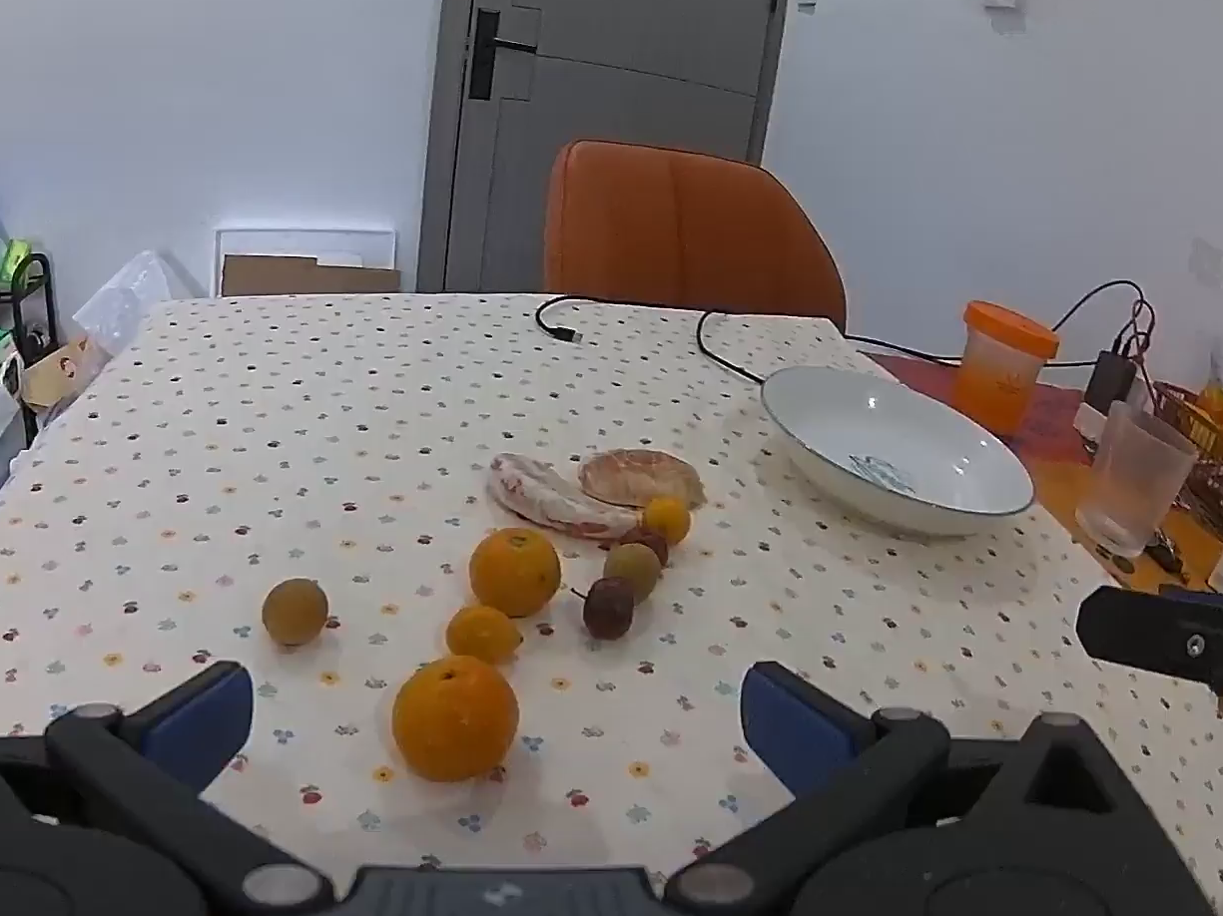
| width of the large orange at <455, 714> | 42 millimetres |
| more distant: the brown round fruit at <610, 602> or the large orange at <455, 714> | the brown round fruit |
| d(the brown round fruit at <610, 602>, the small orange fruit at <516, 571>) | 41 millimetres |
